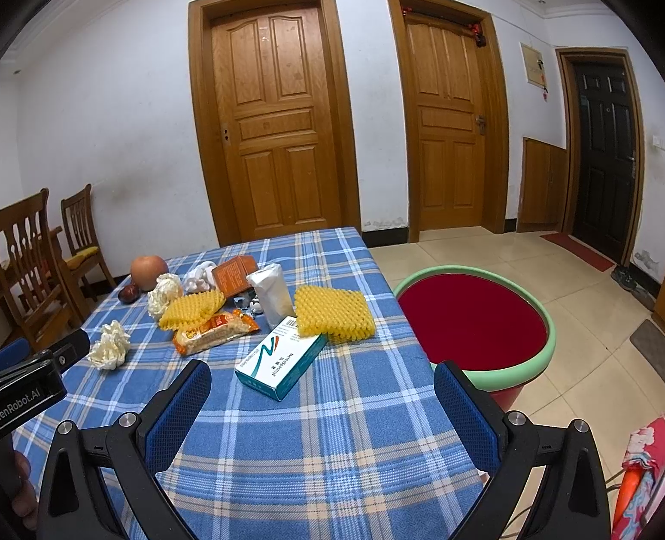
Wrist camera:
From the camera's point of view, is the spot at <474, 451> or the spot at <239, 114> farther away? I'd go with the spot at <239, 114>.
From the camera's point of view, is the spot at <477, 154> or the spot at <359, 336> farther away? I'd go with the spot at <477, 154>.
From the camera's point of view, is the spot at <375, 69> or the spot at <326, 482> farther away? I'd go with the spot at <375, 69>.
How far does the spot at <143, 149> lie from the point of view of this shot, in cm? 130 centimeters.
